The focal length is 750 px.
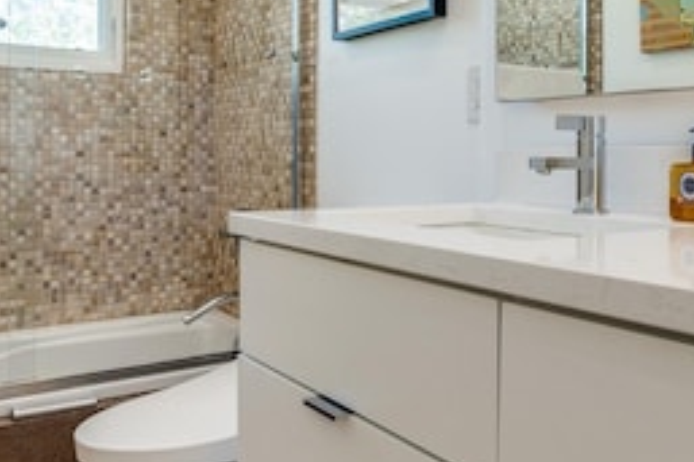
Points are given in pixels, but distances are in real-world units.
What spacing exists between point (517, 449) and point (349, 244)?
331 millimetres

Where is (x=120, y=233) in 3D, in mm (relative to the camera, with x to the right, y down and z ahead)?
(-740, -4, 2593)

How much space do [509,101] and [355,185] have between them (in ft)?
1.94

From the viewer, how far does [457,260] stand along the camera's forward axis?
75 centimetres

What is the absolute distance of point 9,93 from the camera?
240cm

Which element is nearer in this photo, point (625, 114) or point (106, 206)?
point (625, 114)

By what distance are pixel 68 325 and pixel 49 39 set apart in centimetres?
91

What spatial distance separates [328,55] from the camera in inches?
80.1

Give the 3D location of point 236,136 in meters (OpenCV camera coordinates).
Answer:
(-0.36, -0.33, 2.54)

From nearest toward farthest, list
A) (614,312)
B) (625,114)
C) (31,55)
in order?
(614,312)
(625,114)
(31,55)

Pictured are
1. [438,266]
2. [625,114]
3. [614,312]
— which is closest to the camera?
[614,312]

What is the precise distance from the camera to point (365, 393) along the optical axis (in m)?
0.92

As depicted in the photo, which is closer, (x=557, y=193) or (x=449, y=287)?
(x=449, y=287)

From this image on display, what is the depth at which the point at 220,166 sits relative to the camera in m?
2.63

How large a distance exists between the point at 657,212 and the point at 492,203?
1.29 ft

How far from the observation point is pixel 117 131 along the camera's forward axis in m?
2.57

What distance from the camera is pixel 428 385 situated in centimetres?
82

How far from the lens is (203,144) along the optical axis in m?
2.66

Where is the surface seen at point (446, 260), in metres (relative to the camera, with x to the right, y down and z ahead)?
(0.11, 0.03, 0.76)

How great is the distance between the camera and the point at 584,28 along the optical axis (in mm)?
1282

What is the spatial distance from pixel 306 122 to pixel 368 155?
0.36 metres

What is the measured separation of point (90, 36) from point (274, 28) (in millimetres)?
639
